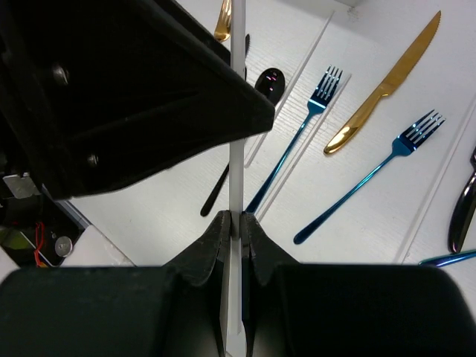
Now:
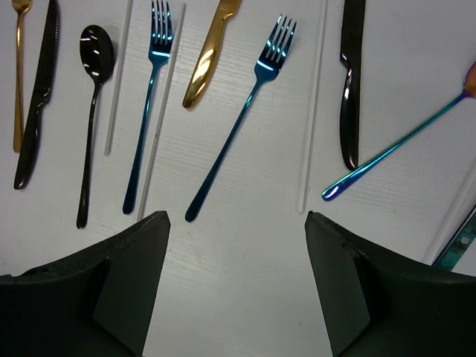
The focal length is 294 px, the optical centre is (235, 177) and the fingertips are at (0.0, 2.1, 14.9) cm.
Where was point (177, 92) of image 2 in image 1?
[321, 138]
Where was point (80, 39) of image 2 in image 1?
[261, 75]
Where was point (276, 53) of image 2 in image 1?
[416, 135]
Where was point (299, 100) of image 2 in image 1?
[423, 180]
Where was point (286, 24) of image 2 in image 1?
[436, 117]
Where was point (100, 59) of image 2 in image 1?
[271, 94]
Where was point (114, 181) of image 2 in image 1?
[244, 190]
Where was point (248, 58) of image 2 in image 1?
[390, 132]
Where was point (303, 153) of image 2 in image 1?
[413, 224]
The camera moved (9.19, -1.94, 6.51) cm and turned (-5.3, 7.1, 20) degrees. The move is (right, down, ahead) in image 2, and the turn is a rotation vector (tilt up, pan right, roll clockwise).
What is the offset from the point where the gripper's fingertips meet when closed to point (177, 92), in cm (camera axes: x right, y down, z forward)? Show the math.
In image 1: (321, 138)
Lens distortion: small
Corrected for the turn = (321, 138) rotated by (5.3, -7.1, -20) degrees = (262, 91)
Parallax in x = 262 - 177 = 85 px
Pixels from centre = 262 - 235 = 27 px
Depth = (focal length × move right - pixels from centre × move ahead) / parallax = (294 × 9.19 - 27 × 6.51) / 85 = (2701.86 - 175.77) / 85 = 2526.09 / 85 = 29.7 cm
Right of the camera = (x - centre x) × depth / focal length = (177 - 235) × 29.7 / 294 = -5.9 cm
Down from the camera = (y - centre y) × depth / focal length = (92 - 177) × 29.7 / 294 = -8.6 cm
From the fingertips = (right, down, depth) - fingertips = (-5.9, -8.6, 29.7) - (0.0, 2.1, 14.9) = (-5.9, -10.7, 14.8) cm
If I closed now, would that point be between the fingertips? no
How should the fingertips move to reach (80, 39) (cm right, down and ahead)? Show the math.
In image 1: (261, 75)
Lens distortion: small
Corrected for the turn = (261, 75) rotated by (5.3, -7.1, -20) degrees = (183, 47)
Parallax in x = 183 - 80 = 103 px
Pixels from centre = 183 - 235 = -52 px
Depth = (focal length × move right - pixels from centre × move ahead) / parallax = (294 × 9.19 - (-52) × 6.51) / 103 = (2701.86 - (-338.52)) / 103 = 3040.38 / 103 = 29.5 cm
Right of the camera ≈ -15.8 cm
Down from the camera ≈ -14.1 cm
From the fingertips = (right, down, depth) - fingertips = (-15.8, -14.1, 29.5) - (0.0, 2.1, 14.9) = (-15.8, -16.2, 14.6) cm
If I closed now, would that point be between the fingertips? no
